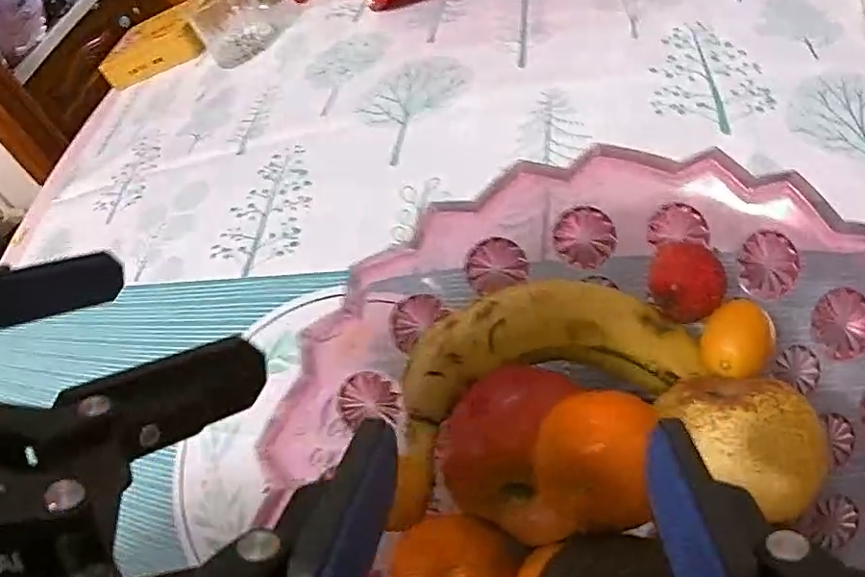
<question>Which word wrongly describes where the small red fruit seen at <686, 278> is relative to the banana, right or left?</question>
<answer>left</answer>
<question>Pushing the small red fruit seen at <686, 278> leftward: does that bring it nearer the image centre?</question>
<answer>yes</answer>
